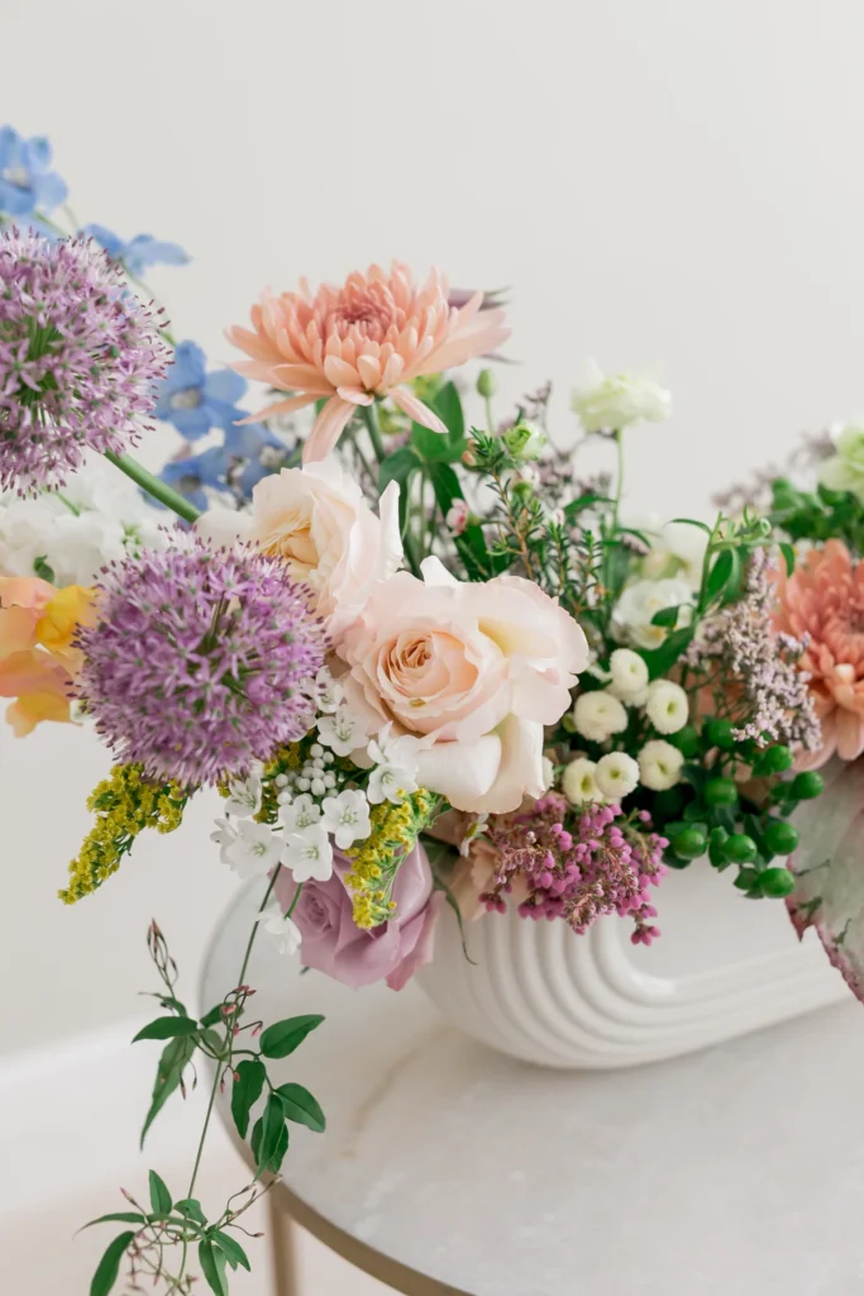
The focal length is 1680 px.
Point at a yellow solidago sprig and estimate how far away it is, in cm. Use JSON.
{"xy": [386, 854], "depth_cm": 65.3}
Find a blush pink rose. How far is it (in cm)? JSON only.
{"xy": [464, 680], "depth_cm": 62.9}
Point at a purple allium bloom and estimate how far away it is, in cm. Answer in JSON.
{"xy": [201, 661], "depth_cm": 58.2}
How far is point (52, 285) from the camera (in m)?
0.611
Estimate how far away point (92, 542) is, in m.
0.716
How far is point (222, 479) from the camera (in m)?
0.863
